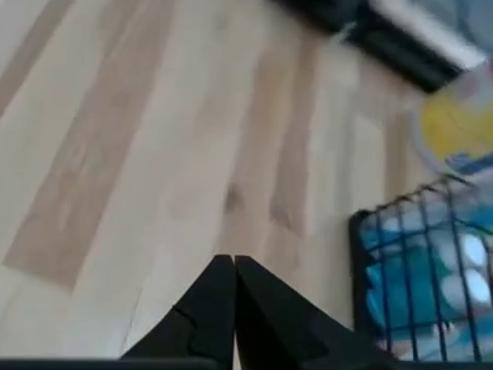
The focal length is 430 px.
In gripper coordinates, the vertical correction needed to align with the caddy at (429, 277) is 4 inches down.
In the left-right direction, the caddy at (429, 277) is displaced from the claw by 6 inches right.
